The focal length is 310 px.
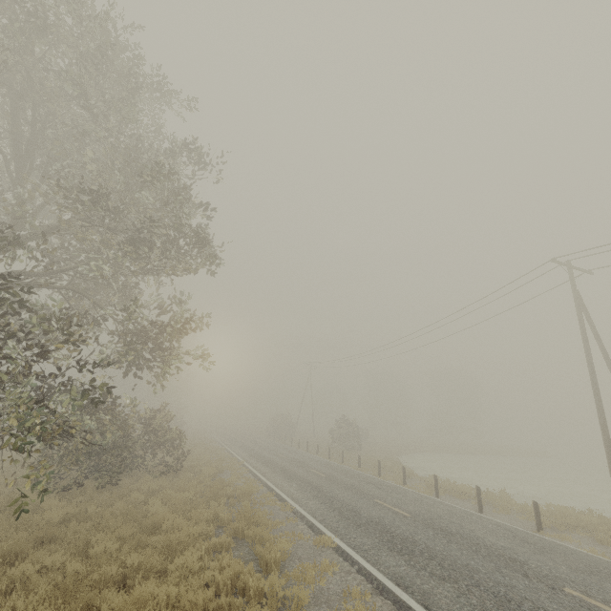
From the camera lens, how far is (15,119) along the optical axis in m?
11.8

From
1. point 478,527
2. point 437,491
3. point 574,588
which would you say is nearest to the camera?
point 574,588

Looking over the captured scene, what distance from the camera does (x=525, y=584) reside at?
271 inches

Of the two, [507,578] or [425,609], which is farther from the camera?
[507,578]

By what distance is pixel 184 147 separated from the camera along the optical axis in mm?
12273

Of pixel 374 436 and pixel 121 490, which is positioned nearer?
pixel 121 490

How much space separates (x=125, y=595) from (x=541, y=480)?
3206 centimetres

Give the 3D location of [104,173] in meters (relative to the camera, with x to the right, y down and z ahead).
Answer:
(-7.19, -4.73, 10.93)

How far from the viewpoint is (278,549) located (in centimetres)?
775

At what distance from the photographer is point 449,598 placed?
20.7ft

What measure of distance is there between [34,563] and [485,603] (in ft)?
32.2

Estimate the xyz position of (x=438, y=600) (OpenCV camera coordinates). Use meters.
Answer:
(2.71, 6.00, 6.21)

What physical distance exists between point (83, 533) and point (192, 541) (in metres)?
3.11

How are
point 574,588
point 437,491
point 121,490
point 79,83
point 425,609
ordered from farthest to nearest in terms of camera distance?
point 437,491, point 121,490, point 79,83, point 574,588, point 425,609

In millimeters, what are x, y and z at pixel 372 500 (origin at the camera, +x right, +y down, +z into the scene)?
(2898, 8408, 13156)

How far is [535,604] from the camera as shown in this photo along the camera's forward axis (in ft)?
20.1

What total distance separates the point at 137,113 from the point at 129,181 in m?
3.01

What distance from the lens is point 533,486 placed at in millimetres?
22766

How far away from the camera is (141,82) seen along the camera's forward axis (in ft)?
36.6

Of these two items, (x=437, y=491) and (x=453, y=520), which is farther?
(x=437, y=491)
